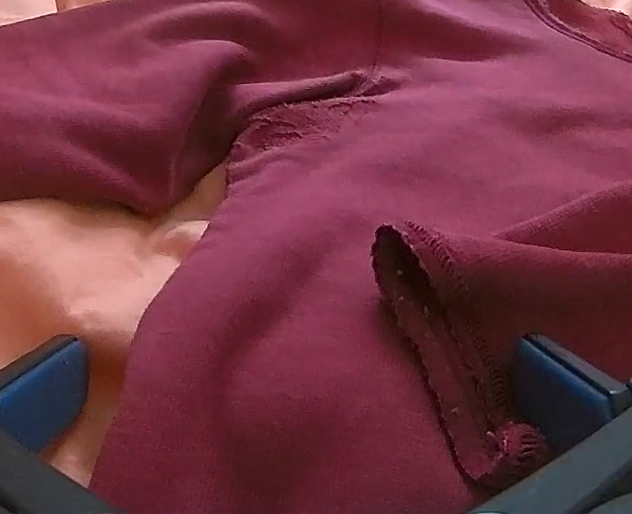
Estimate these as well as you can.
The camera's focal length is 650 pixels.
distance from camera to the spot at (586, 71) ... 301 mm
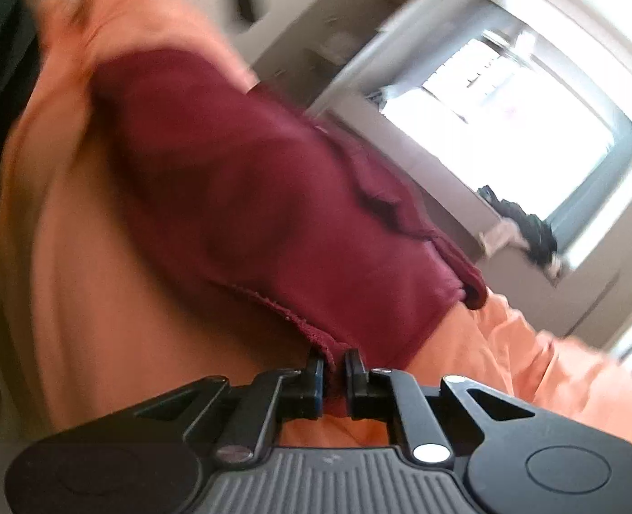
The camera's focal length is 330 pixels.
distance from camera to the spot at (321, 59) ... 2242 mm
